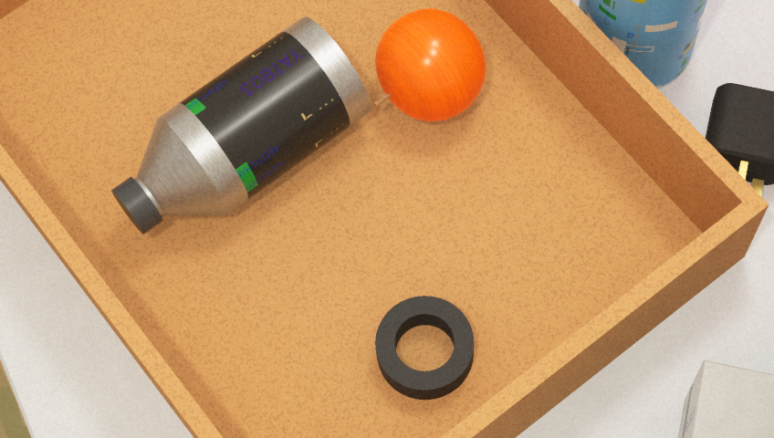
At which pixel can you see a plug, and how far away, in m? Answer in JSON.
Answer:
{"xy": [744, 131], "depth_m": 0.867}

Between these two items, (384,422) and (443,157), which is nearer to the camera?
(384,422)

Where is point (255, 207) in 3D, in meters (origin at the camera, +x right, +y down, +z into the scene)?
(-0.075, -0.006, 0.895)

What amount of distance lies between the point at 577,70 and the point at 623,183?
0.07 metres

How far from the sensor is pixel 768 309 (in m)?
0.86

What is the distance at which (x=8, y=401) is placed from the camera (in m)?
1.65

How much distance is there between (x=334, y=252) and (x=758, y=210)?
23.4 centimetres

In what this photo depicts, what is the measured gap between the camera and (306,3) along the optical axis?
944mm

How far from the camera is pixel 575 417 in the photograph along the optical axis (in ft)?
2.77

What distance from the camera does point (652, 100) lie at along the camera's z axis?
830mm

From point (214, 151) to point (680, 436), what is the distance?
287mm

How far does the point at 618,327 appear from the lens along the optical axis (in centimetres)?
79.3

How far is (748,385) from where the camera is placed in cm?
77.0

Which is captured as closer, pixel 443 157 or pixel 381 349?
pixel 381 349

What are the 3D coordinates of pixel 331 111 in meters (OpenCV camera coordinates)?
(-0.030, -0.059, 0.862)

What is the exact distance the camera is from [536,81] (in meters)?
0.92

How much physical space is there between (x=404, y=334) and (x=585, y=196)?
13.0 centimetres
